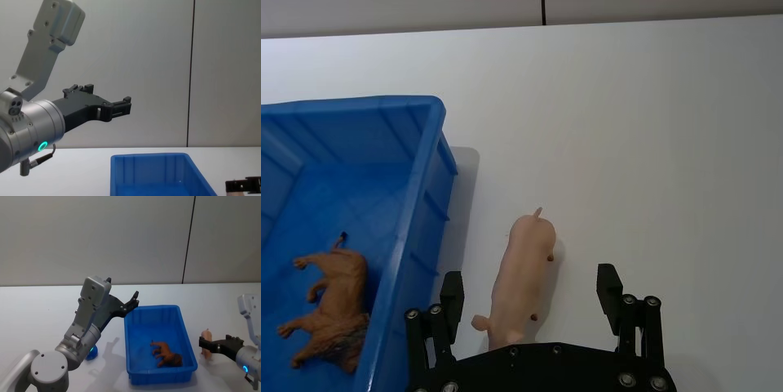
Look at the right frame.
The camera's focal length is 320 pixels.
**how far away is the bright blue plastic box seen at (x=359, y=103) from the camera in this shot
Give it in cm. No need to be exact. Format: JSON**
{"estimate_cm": 26}

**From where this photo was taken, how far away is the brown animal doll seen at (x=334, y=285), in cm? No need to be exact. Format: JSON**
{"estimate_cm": 22}

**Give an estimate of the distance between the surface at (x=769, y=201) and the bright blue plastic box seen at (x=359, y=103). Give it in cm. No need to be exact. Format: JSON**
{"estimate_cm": 34}

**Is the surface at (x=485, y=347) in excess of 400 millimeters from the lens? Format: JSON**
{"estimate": false}

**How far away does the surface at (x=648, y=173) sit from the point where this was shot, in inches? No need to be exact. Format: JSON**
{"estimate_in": 11}

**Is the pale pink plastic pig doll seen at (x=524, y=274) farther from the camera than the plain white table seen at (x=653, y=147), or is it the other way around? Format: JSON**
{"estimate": "plain white table"}

